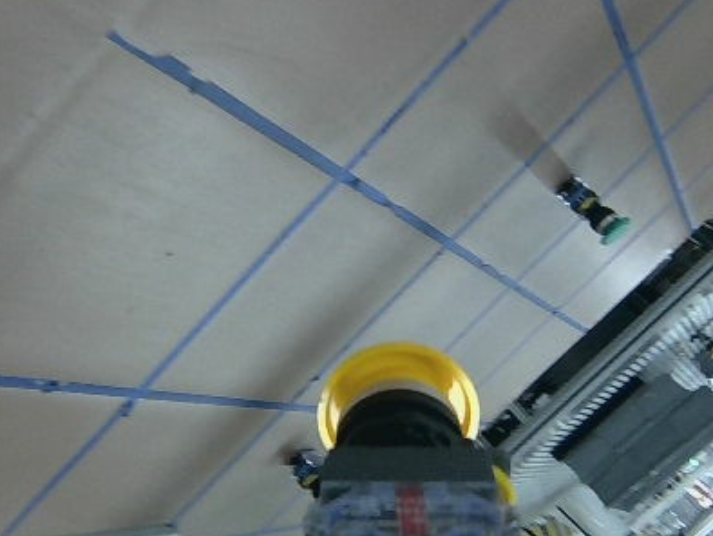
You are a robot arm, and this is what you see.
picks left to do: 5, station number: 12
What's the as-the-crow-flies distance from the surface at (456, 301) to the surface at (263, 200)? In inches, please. approx. 16.9 inches
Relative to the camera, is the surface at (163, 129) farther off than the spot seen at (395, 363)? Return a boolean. true
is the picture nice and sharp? not really, it's a bit soft and grainy, and the part closest to the camera at the bottom is blurry.
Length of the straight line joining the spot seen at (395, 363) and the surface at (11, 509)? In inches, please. approx. 23.3 inches
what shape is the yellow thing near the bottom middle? it's round, like a ring or a shallow cup.
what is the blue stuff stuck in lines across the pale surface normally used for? masking or marking off areas
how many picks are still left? there are 5 picks left to do.
